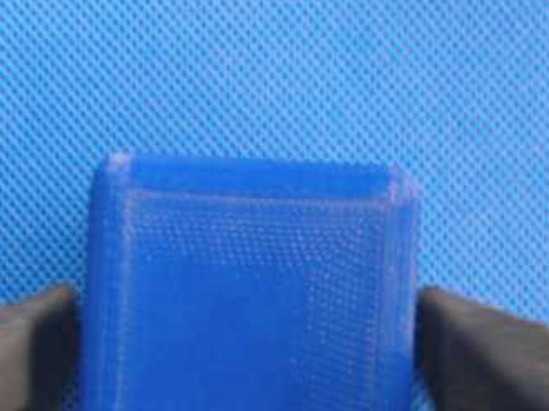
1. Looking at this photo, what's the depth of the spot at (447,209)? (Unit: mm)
The spot at (447,209) lies at roughly 181 mm from the camera.
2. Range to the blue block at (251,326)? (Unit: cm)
The camera sees the blue block at (251,326) at a depth of 13.6 cm.
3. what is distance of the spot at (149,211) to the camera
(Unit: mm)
Relative to the camera, the spot at (149,211) sits at a depth of 136 mm.
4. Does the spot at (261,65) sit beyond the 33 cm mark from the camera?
no
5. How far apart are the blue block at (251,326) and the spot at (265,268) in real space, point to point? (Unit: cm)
The blue block at (251,326) and the spot at (265,268) are 0.8 cm apart.
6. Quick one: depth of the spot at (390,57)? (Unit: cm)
Along the camera's viewing axis, the spot at (390,57) is 18.3 cm out.
